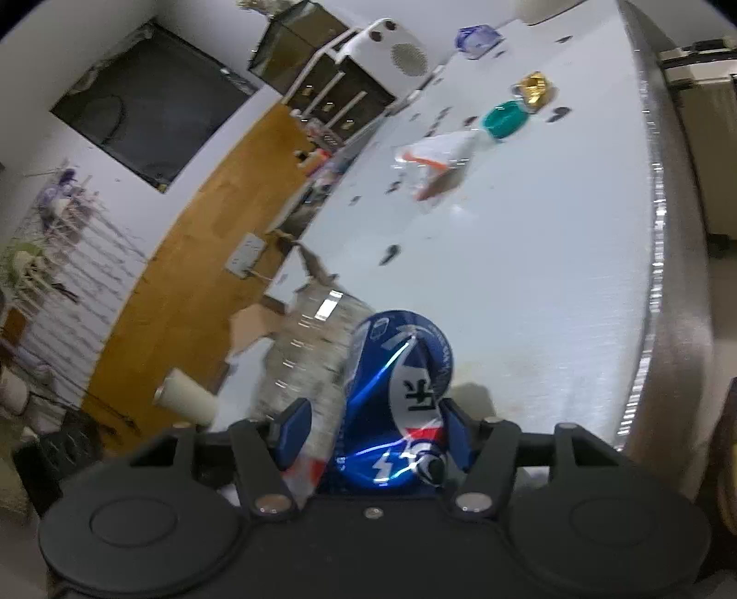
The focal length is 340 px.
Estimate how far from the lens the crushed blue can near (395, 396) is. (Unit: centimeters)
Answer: I'd estimate 12.0 cm.
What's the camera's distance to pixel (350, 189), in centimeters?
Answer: Depth: 65.2 cm.
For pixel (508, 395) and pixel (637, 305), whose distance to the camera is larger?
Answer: Pixel (508, 395) is more distant.
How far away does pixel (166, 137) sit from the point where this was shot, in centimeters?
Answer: That's 107.7 cm.
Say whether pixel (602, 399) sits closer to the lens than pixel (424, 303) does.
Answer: yes
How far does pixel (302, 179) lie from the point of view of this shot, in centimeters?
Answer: 133.5 cm or so.
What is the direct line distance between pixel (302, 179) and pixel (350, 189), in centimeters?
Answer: It comes to 80.0 cm.
